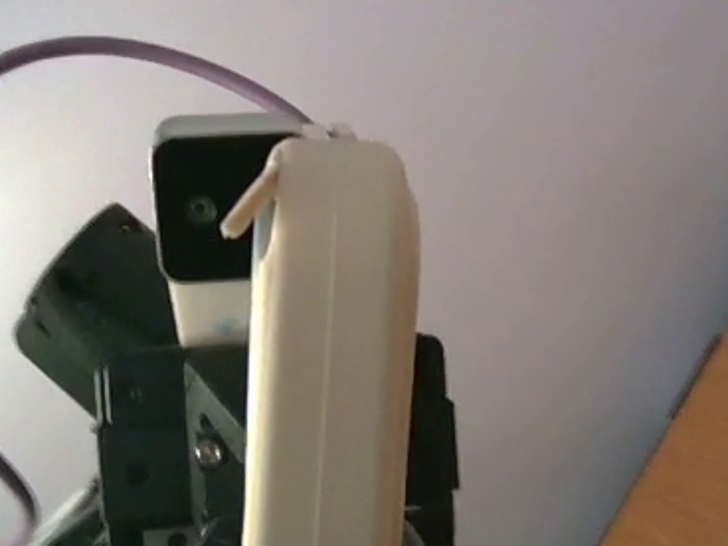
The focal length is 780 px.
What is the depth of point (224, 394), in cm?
18.0
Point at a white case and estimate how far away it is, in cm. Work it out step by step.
Location: (335, 228)
Edge pixels: (248, 451), (406, 451)
Apparent span = 406 − 248 = 158 px
Physical span ≈ 1.3 cm
Distance = focal length × physical span ÷ apparent span = 780 × 1.3 ÷ 158 = 6.4 cm
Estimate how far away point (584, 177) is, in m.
0.708
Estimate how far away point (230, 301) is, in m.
0.224
